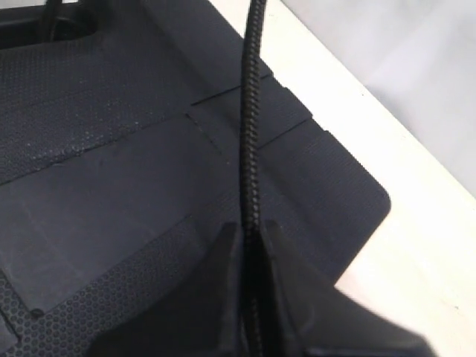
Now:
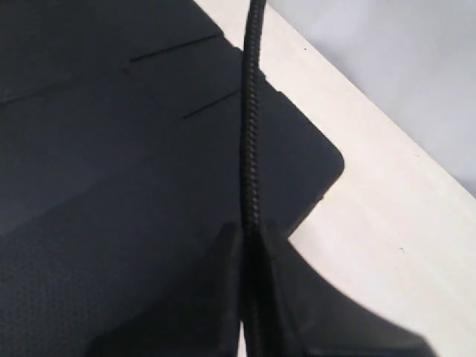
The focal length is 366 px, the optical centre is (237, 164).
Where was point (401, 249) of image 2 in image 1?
[451, 306]
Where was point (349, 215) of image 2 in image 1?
[397, 264]
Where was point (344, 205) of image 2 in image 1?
[393, 254]
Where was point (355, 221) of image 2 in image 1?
[403, 271]
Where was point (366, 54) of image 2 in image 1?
[424, 104]
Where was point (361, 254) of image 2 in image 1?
[408, 306]
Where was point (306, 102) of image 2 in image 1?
[360, 146]
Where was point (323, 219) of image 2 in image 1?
[370, 265]
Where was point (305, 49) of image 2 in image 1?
[362, 95]
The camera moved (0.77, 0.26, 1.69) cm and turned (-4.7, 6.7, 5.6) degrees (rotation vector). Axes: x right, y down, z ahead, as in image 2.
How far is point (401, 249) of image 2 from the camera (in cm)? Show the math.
Match in image 1: (451, 306)
Lens distortion: small
Without the rotation = (451, 306) rotated by (4.7, -6.7, -5.6) degrees = (403, 248)
Disparity in x = 403 − 401 = 2 px, too small to triangulate
Estimated depth ≈ 30.0 cm
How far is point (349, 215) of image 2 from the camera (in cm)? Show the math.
Match in image 1: (397, 264)
Lens distortion: small
Without the rotation = (397, 264) rotated by (4.7, -6.7, -5.6) degrees = (353, 216)
Disparity in x = 353 − 349 = 4 px, too small to triangulate
Estimated depth ≈ 29.1 cm
